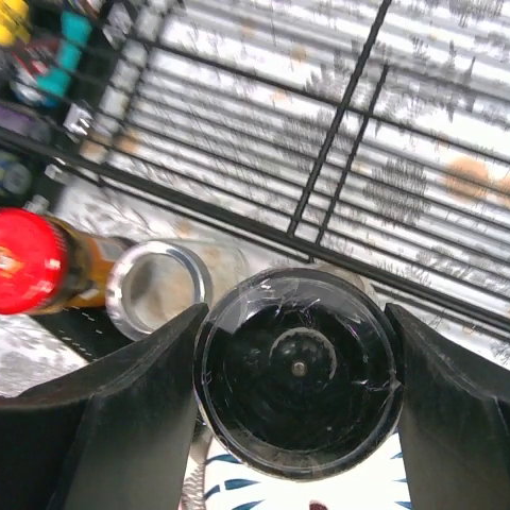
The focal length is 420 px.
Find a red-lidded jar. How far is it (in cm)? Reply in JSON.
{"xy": [30, 262], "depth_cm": 25.0}
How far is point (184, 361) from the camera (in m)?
0.12
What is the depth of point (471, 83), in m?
0.37
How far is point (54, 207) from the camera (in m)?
0.40
